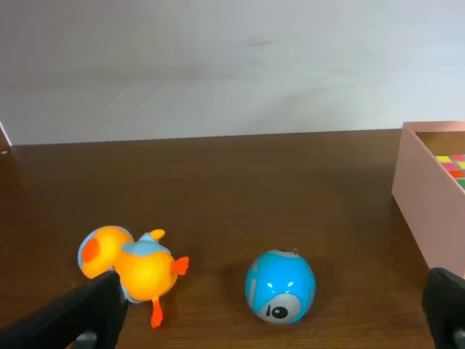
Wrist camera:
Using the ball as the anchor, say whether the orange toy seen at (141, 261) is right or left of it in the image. Left
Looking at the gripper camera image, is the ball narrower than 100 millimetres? Yes
